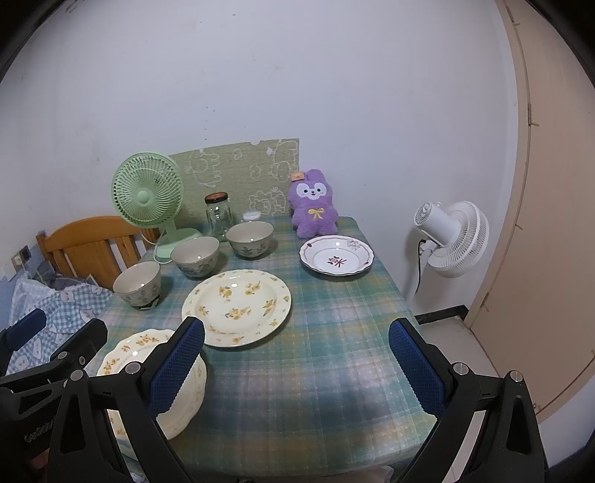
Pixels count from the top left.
- Judging by the photo, is the white fan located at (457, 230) more to the left or more to the right than the bowl located at (248, 243)?
= right
- In this image, would the white fan be right or left of the round plate located at (337, 255)?
= right
- Would you say the bowl located at (248, 243) is narrower than 52 mm? Answer yes or no.
= No.
- Can you tell me if the round plate located at (337, 255) is too wide for a gripper that opens to 300 mm? Answer yes or no.
= No.
- To get the purple plush toy over to the white fan, would it have to go right or left in the image?
= right
